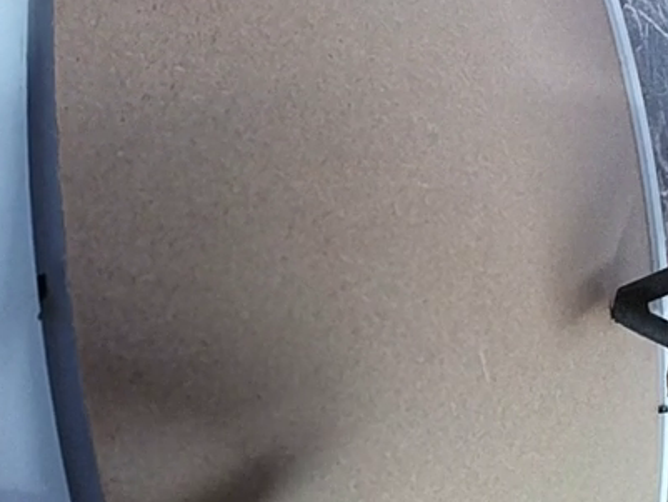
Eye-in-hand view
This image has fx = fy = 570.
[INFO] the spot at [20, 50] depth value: 3.8 inches
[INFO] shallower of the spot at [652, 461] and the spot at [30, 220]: the spot at [30, 220]
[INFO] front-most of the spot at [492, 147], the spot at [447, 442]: the spot at [447, 442]
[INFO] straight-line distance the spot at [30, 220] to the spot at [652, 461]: 13.3 inches
